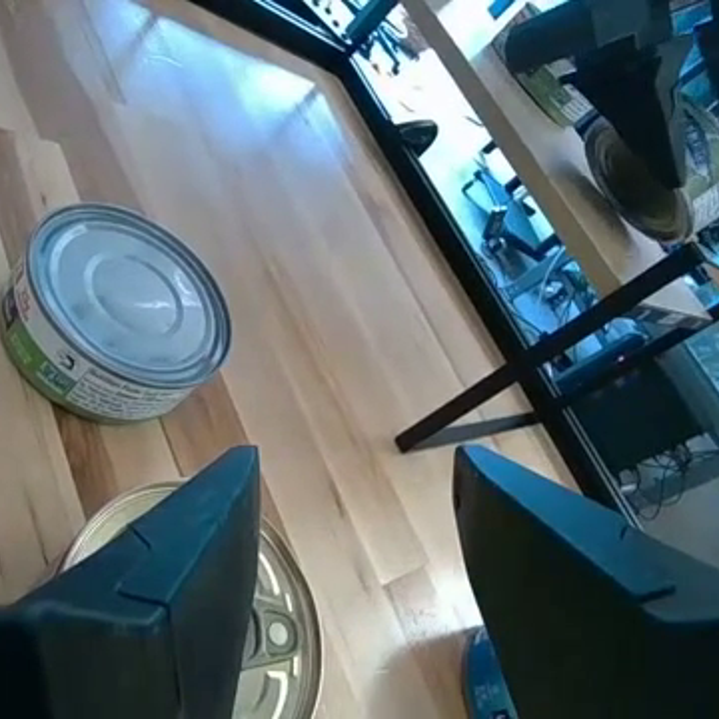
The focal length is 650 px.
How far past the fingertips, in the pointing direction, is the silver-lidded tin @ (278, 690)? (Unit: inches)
1.8 in
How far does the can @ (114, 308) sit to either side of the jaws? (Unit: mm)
82 mm to the left
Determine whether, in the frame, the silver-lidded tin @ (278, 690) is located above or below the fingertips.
Below
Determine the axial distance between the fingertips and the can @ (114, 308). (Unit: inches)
5.3 in
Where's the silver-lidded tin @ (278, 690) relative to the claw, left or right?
Left
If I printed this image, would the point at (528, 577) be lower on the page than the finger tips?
Yes
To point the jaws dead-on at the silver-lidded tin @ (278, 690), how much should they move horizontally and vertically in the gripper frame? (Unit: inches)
0.7 in to the left, 3.9 in down
